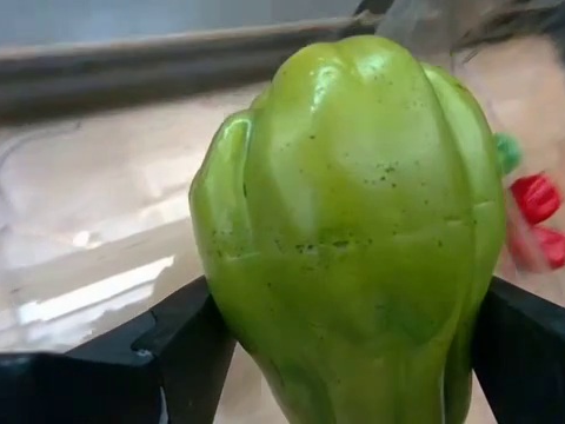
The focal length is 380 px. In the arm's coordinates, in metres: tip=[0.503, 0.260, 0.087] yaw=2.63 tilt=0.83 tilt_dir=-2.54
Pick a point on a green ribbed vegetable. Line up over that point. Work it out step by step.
Green ribbed vegetable: pixel (352, 224)
Spot straight below the gripper: (337, 282)
Offset right in the picture ≈ -0.019 m (as if seen from straight overhead; perspective puts the point's pixel right of the landing spot)
Offset up in the picture ≈ 0.002 m
Picture right, in the arm's axes = (cos(yaw), sin(yaw)) = (cos(2.63), sin(2.63)) = (-0.872, 0.490)
Picture up, in the arm's axes = (-sin(yaw), cos(yaw)) = (-0.490, -0.872)
Move = offset right * picture right + offset up * picture up = -0.019 * (-0.872, 0.490) + 0.002 * (-0.490, -0.872) = (0.016, -0.011) m
New position = tip + move = (0.503, 0.260) + (0.016, -0.011) = (0.519, 0.249) m
Distance to move = sqrt(0.016^2 + (-0.011)^2) = 0.019 m
Lined up before the move (within 0.02 m)? 0.019 < 0.02, so yes
